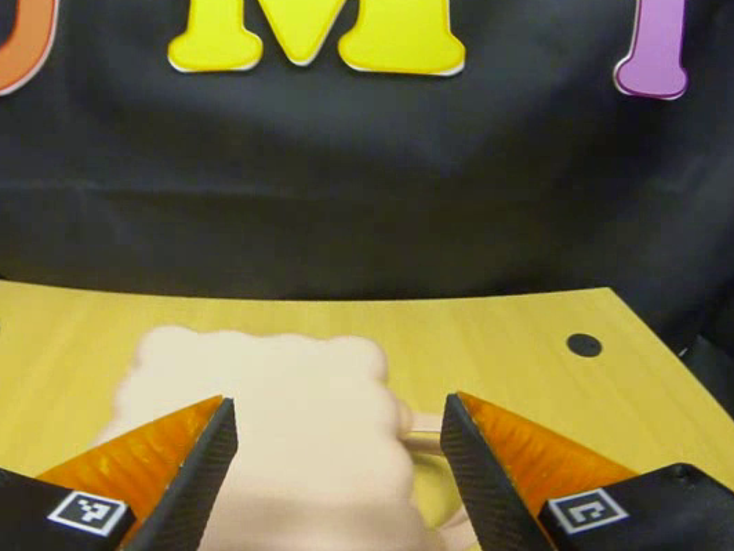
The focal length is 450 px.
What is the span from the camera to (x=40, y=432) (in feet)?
1.102

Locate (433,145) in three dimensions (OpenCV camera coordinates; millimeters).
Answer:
(78, -167, 477)

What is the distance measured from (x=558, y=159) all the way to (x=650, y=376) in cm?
34.4

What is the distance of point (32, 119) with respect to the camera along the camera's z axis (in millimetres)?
395

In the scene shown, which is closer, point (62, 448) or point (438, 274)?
point (62, 448)

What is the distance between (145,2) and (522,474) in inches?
21.37

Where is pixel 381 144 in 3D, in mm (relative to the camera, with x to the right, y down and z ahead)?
(17, -166, 470)

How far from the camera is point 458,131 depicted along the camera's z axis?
47.1 centimetres

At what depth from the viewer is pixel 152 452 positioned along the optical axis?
0.349ft

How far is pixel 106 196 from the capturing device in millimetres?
470

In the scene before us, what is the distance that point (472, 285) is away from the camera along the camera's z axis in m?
0.609

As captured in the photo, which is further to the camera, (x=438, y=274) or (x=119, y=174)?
(x=438, y=274)

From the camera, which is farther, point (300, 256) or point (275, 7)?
point (300, 256)

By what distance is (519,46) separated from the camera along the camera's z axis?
0.417 metres

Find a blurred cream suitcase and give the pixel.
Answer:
(297,488)

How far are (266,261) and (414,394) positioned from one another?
262mm

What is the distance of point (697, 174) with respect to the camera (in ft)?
1.784

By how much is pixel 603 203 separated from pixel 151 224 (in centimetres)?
61.6
